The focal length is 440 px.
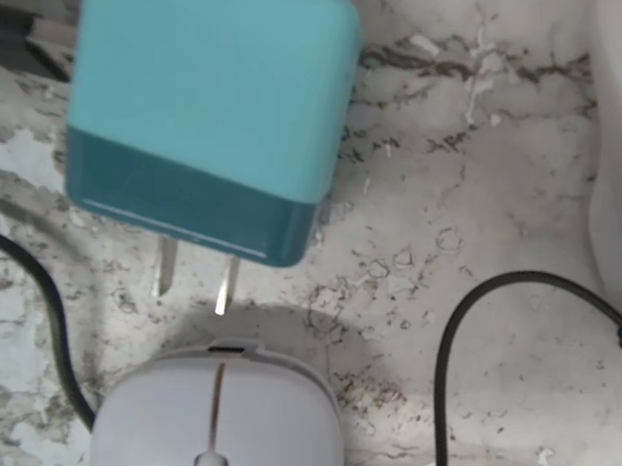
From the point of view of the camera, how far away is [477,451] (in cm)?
11.4

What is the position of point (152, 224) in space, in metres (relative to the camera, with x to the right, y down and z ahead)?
(-0.025, -0.001, 0.085)

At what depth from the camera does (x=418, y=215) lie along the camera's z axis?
10.2 cm

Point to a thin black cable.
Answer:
(448,331)

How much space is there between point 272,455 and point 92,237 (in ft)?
0.203

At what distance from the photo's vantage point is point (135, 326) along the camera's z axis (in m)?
0.120

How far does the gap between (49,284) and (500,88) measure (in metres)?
0.109

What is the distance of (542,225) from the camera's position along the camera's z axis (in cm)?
9.8

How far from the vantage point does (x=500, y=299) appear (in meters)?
0.103

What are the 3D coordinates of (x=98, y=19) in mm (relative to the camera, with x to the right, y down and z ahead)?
(-30, -29, 80)

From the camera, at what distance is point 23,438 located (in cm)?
13.2

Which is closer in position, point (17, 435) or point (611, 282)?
point (611, 282)

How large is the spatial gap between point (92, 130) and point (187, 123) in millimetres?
15

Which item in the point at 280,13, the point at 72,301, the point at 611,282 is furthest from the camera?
the point at 72,301

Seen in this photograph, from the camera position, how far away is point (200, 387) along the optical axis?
102mm

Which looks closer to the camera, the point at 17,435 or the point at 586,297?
the point at 586,297

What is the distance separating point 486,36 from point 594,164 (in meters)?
0.037

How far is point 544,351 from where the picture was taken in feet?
0.342
